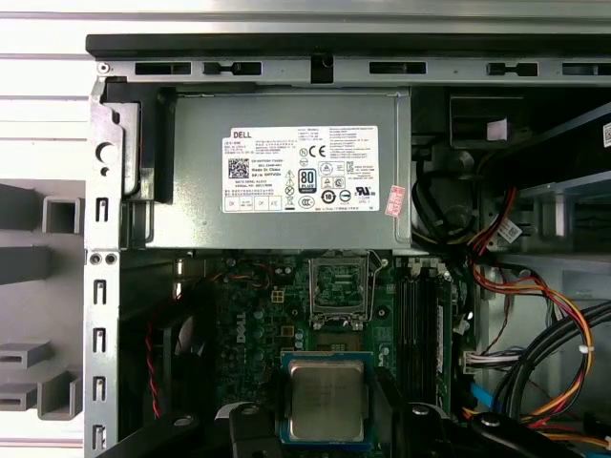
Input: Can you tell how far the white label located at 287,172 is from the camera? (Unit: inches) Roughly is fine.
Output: 7in
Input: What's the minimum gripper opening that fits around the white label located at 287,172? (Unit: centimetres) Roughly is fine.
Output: 4cm
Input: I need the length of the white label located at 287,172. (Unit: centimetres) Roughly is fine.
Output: 8cm
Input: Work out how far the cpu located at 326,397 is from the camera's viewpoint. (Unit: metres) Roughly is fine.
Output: 0.15m
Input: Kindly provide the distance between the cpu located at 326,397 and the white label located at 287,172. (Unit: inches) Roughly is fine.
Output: 4in
